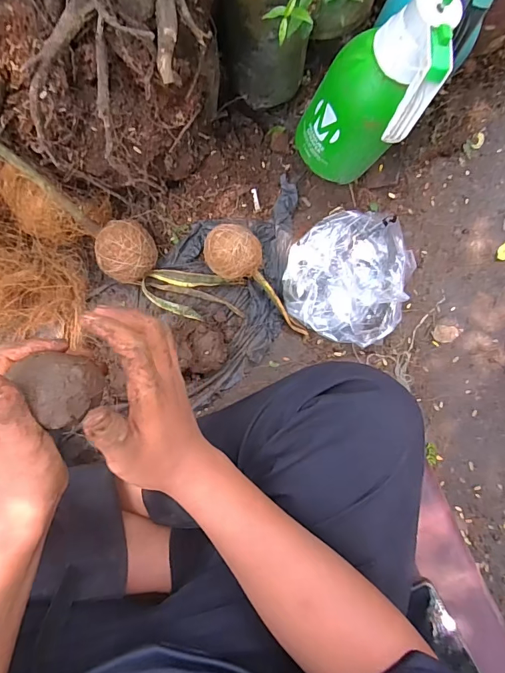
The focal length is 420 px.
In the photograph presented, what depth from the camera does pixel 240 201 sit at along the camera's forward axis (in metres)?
0.662

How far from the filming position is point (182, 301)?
643 millimetres

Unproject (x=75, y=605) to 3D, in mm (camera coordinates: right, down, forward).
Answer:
(-173, 264, 409)

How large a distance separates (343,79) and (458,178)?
1.023 ft

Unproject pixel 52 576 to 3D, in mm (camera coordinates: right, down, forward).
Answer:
(-195, 234, 406)

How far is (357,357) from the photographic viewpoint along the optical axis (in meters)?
0.647

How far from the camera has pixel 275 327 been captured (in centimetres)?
63.8

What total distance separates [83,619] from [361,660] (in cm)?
25.7

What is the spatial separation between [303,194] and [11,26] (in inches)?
16.64

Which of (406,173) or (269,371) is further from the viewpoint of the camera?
(406,173)

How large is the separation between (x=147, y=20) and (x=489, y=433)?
2.231 ft

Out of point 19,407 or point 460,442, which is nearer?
point 19,407

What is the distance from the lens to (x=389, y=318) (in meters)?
0.636

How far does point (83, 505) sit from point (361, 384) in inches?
12.45

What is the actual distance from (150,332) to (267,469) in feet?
0.541

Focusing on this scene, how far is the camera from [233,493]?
33.3 centimetres

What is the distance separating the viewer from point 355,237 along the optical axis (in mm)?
664

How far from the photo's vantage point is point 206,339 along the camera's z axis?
1.950 ft

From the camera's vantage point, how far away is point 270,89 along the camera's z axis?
61.8cm

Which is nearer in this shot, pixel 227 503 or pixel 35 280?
pixel 227 503

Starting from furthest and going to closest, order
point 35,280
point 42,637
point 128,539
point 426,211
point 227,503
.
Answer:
point 426,211, point 35,280, point 128,539, point 42,637, point 227,503

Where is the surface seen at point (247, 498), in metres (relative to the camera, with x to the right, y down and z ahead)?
(-0.004, 0.130, 0.336)

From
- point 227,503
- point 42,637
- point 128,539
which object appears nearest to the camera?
point 227,503
